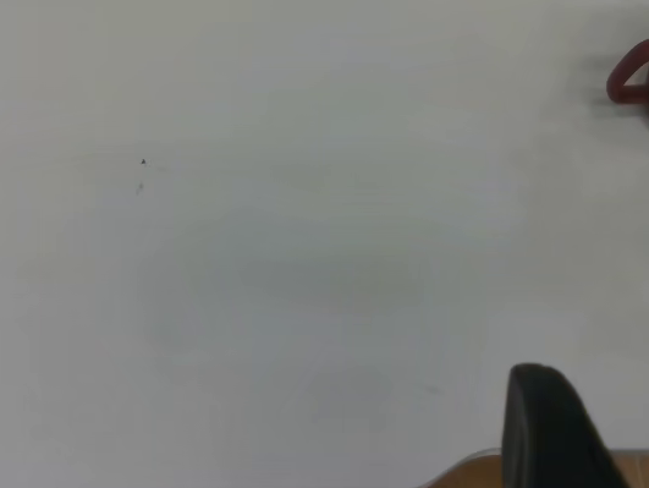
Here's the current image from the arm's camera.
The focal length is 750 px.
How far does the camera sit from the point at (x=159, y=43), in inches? 24.3 in.
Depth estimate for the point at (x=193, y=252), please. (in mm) 533 mm.
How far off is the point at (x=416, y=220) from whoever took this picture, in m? 0.540 m.
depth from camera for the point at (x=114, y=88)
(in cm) 59.8 cm.
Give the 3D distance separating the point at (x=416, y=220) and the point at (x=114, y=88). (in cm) 26.2 cm.
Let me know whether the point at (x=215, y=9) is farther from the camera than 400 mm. Yes.
